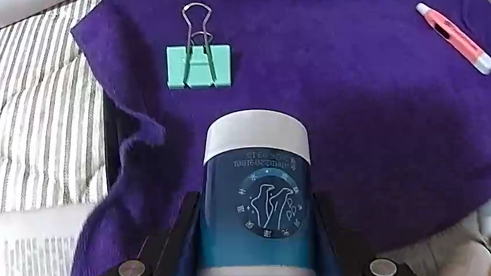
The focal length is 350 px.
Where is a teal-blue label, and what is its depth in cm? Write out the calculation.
Position in the image: (256, 191)
Endpoints: (201, 208), (309, 208)
Span in the image = 309 − 201 = 108 px
Real span ≈ 3.1 cm
Distance from the camera = focal length × real span / span in the image = 350 × 3.1 / 108 = 10.0 cm
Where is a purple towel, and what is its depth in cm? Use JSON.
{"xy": [412, 136], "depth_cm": 21.8}
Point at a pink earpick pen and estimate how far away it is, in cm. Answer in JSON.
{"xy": [438, 22], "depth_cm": 27.7}
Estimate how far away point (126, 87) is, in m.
0.19
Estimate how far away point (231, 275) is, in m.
0.09
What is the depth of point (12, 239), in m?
0.16
